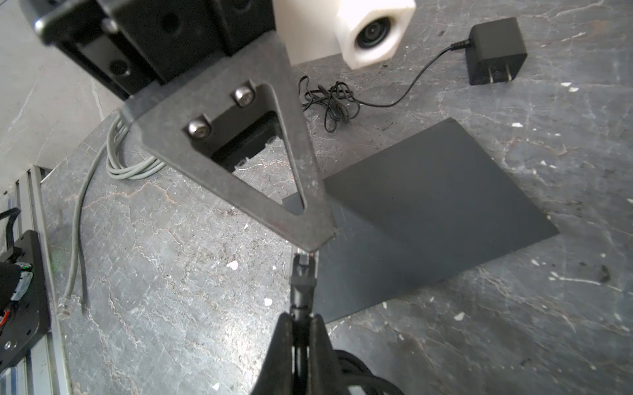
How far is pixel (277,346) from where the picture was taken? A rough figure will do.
7 cm.

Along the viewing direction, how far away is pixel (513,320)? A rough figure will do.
Maybe 14 cm.

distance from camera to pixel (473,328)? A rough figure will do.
I'd estimate 14 cm.

